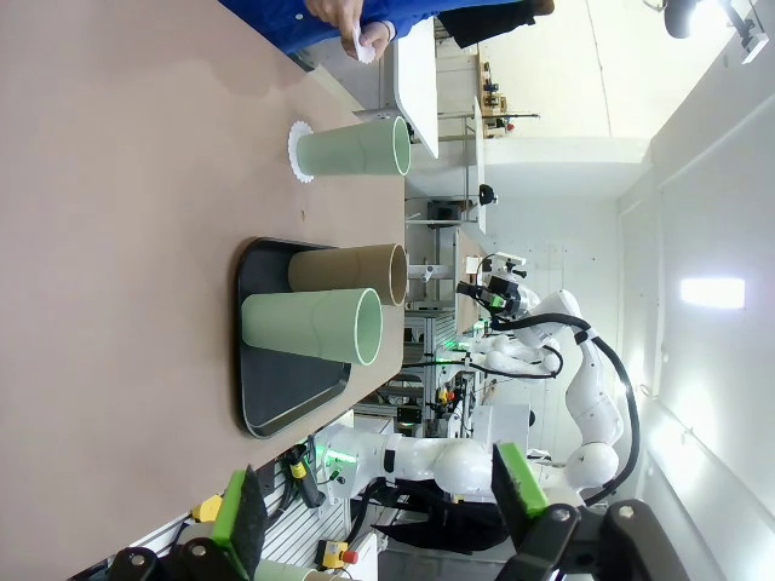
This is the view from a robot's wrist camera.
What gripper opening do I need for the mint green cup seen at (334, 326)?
6.8cm
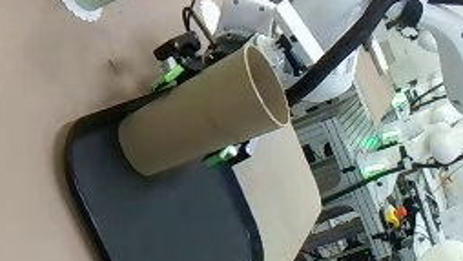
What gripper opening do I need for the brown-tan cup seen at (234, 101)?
6.9cm
